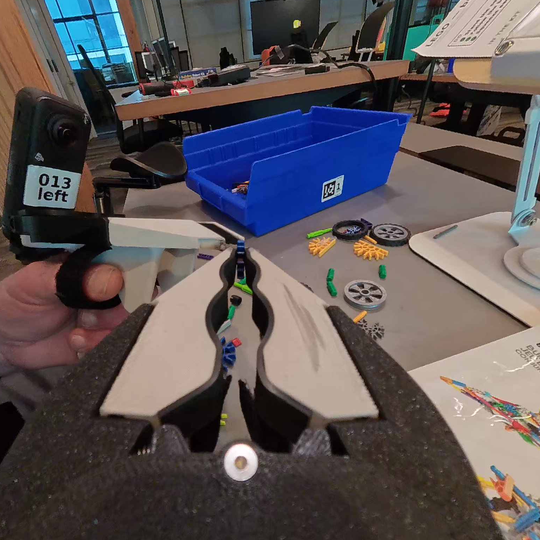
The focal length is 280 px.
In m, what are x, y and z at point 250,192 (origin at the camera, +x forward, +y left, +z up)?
(0.340, 0.026, 0.091)

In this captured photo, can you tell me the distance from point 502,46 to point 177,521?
363mm

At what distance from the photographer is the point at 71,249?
0.181m

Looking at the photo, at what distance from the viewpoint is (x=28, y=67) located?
526mm

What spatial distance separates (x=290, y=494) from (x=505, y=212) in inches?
18.38

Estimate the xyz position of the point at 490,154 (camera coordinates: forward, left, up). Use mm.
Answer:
(582, -404, 213)

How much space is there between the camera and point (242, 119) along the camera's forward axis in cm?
76.1

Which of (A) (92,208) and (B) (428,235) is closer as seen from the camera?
(B) (428,235)

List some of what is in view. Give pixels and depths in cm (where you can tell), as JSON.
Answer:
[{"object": "blue bin", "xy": [289, 171], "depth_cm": 35.8}, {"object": "small blue connector", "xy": [240, 265]}]

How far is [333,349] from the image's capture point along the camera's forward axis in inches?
3.20

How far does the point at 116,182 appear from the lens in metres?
0.461

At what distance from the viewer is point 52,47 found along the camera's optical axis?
4237 mm

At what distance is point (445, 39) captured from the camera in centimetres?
33.6

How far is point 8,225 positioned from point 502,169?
676mm

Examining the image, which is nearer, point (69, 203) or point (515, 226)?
point (69, 203)

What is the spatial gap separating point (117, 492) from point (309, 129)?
642 millimetres

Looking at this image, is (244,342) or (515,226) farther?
(515,226)

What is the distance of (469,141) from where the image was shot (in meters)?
0.657
